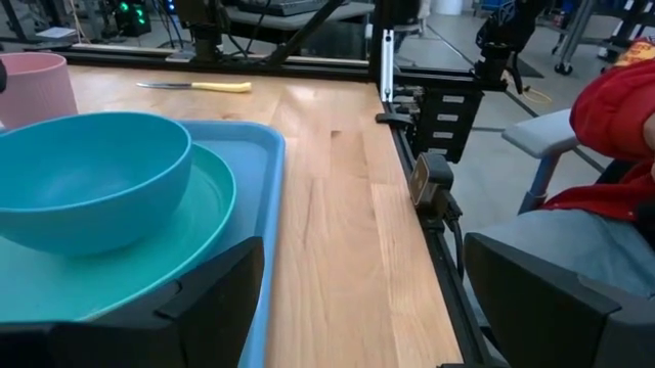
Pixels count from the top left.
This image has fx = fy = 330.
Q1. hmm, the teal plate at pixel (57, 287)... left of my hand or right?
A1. Left.

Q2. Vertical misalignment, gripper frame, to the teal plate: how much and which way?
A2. Down by 3.7 in.

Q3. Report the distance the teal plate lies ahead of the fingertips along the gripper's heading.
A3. 3.9 in.

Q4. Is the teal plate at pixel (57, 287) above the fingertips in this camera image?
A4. No.

